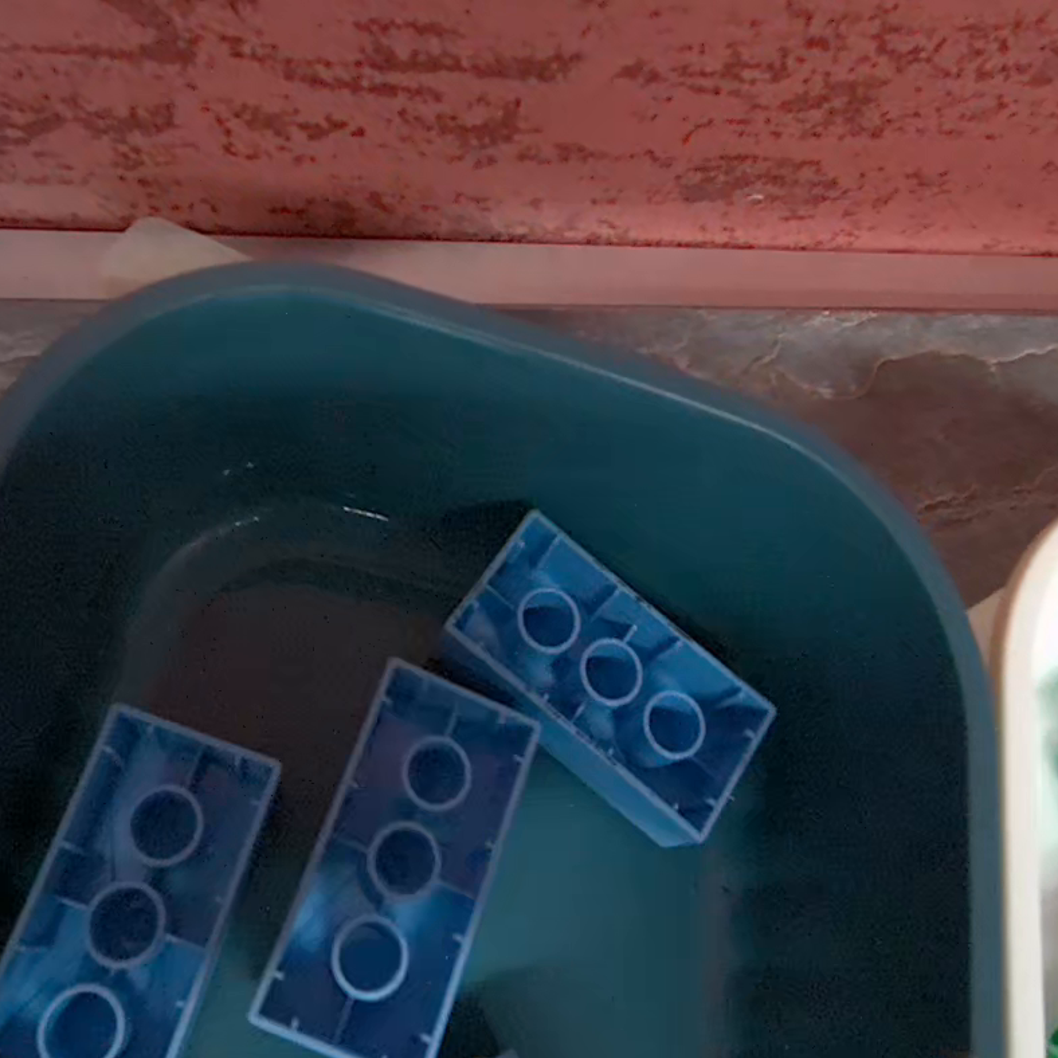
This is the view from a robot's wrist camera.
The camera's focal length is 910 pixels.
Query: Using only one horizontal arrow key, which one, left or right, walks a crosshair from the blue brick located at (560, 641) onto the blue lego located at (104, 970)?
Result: left
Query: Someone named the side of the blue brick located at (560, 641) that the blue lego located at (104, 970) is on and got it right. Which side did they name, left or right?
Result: left
